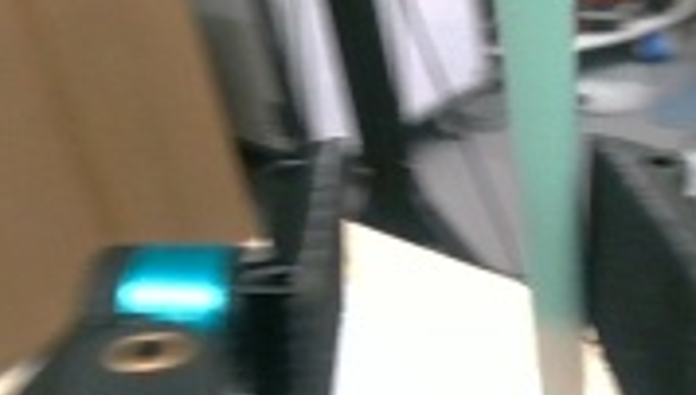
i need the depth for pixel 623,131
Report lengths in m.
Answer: ~2.33 metres
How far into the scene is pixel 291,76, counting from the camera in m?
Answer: ~2.24 metres
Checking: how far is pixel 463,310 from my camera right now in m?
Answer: ~0.62 metres
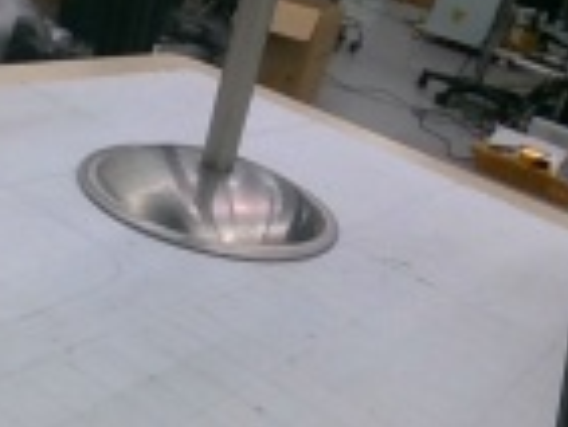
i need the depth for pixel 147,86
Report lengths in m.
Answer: ~0.69 metres
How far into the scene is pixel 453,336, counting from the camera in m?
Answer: ~0.42 metres
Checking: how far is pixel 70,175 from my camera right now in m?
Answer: ~0.48 metres
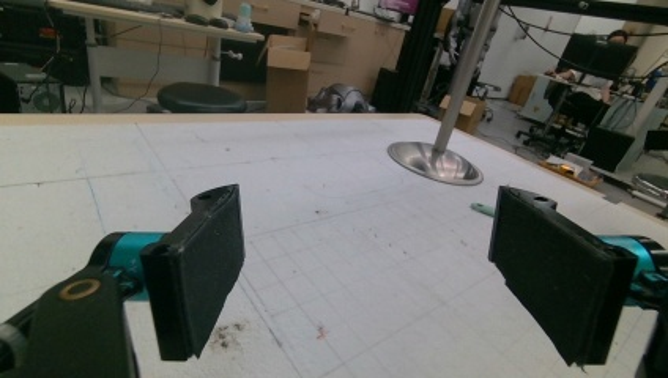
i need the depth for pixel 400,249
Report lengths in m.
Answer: ~0.30 metres
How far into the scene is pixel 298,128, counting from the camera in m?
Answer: ~0.54 metres
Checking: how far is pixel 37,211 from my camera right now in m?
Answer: ~0.25 metres
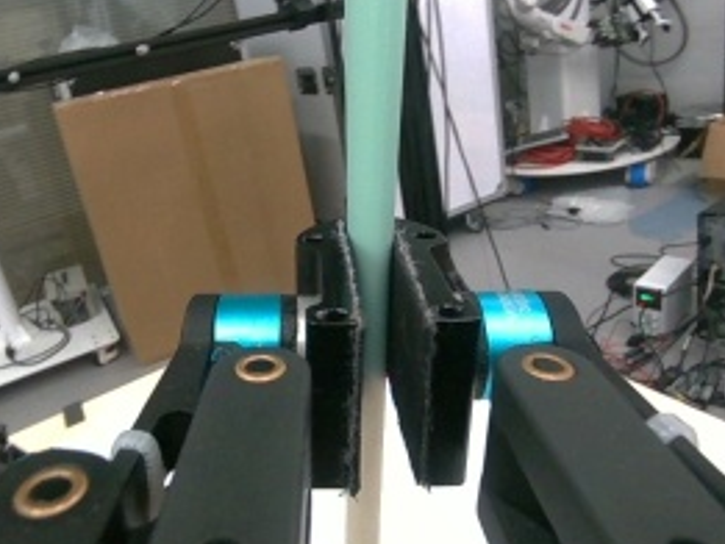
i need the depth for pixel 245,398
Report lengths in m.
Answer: ~0.06 metres
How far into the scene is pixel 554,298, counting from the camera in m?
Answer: ~0.09 metres
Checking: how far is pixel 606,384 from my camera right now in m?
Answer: ~0.07 metres
